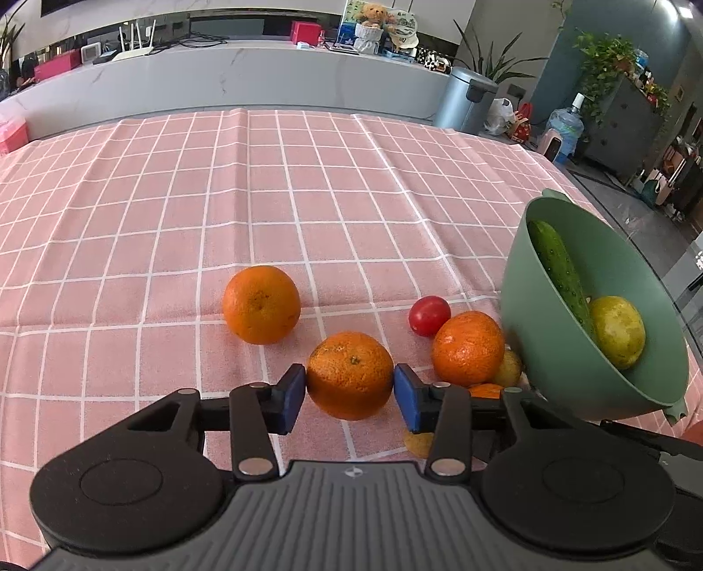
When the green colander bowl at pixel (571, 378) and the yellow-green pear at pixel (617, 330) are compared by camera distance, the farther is the yellow-green pear.
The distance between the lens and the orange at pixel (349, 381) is 136 mm.
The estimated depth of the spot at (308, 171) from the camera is 314 mm.
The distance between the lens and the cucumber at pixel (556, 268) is 214 mm.
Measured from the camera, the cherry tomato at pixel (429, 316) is 205 mm away.
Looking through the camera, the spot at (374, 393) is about 138 mm away.
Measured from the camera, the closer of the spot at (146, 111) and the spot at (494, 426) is the spot at (494, 426).
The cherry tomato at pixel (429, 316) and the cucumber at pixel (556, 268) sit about 111 mm from each other.
